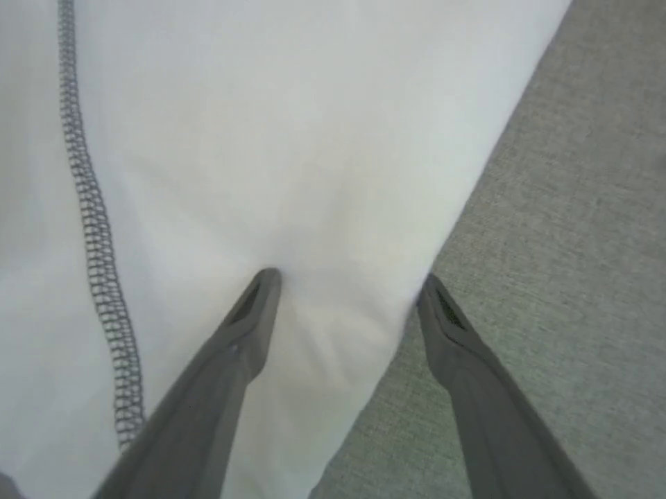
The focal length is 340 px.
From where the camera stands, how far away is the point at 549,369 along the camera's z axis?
99 mm

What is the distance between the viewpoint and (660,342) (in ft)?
0.32

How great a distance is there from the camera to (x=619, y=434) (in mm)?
96

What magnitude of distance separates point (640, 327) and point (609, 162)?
0.167 ft

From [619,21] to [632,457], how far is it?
0.14 m

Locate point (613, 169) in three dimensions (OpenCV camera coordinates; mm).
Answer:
(87, -25, 104)

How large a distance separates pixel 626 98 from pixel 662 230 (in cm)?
4.3

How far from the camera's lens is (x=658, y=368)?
0.318ft

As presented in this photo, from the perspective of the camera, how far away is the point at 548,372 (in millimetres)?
99

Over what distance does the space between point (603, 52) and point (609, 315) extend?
0.08 meters

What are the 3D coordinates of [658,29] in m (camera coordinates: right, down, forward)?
(0.108, -0.073, 0.106)

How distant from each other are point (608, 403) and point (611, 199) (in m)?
0.06

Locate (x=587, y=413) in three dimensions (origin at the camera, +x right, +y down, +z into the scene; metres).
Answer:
(0.074, 0.048, 0.098)

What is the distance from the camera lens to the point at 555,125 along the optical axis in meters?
0.11

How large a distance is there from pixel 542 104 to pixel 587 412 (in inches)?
3.72

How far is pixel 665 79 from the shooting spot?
0.339ft

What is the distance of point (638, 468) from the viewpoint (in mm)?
94

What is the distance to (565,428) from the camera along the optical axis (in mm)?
97
